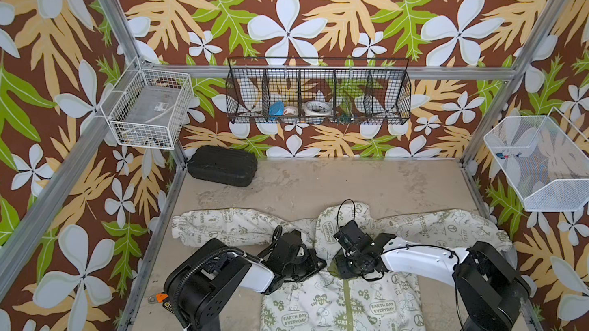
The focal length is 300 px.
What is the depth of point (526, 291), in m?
0.493
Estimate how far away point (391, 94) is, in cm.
99.9
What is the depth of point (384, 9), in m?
0.824
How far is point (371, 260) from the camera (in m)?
0.664
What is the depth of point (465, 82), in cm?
100.5
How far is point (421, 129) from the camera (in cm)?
116.2
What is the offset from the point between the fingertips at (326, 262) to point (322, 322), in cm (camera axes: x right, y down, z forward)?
-1.6, 14.0, -10.7
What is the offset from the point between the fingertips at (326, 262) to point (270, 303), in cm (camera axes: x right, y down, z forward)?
-16.5, 9.8, -7.8
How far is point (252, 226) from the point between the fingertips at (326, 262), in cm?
27.8
